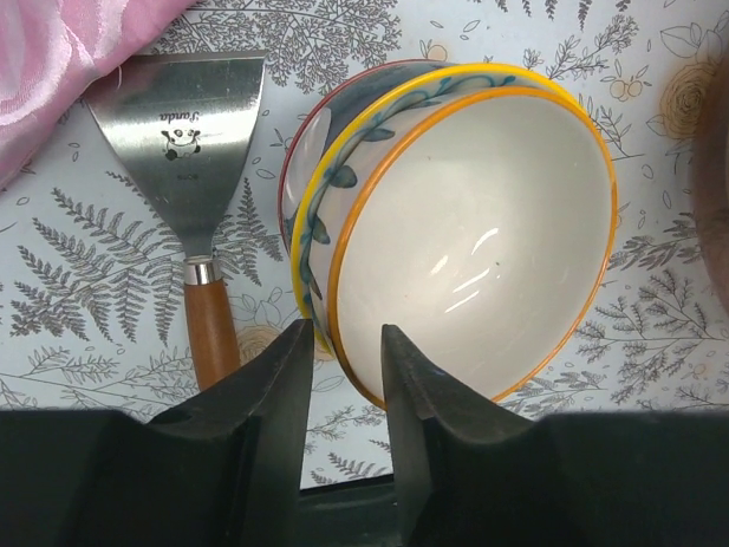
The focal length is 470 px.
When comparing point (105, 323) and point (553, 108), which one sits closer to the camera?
point (553, 108)

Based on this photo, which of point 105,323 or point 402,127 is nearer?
point 402,127

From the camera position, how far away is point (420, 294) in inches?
6.77

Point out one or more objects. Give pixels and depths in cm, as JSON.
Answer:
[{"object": "scraper", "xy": [191, 168], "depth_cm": 23.0}, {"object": "stacked bowls", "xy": [477, 227], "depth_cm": 17.2}, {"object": "tablecloth", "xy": [89, 262], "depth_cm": 24.3}]

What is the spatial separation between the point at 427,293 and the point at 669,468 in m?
0.14

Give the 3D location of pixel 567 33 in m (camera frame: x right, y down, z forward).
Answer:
(0.105, -0.124, 0.242)

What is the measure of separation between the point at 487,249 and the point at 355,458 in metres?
0.21

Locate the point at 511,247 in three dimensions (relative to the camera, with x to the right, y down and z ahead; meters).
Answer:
(0.055, -0.010, 0.177)

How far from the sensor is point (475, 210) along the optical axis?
169 millimetres

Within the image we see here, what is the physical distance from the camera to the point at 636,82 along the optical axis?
0.845 ft

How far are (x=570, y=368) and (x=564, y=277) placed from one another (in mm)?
171

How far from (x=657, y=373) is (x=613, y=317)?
2.67 inches

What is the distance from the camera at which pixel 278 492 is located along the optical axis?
7.9 centimetres

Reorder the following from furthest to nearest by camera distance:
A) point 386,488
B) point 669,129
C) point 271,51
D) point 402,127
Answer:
point 386,488 > point 669,129 > point 271,51 > point 402,127

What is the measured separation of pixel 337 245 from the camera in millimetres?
123

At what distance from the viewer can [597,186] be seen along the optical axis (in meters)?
0.16

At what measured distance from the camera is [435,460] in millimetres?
55

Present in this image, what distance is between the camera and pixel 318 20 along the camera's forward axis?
0.724ft
